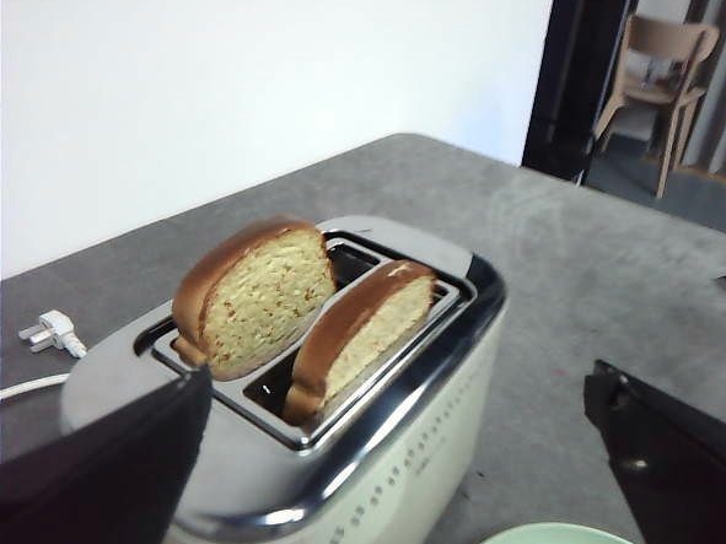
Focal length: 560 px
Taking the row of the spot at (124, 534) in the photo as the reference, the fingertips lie above it.
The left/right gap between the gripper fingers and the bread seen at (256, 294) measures 7.9 cm to the left.
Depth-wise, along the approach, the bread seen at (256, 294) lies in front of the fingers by 16.4 cm.
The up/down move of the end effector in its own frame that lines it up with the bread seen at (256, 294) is 4.7 cm down.
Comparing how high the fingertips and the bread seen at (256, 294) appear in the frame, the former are lower.
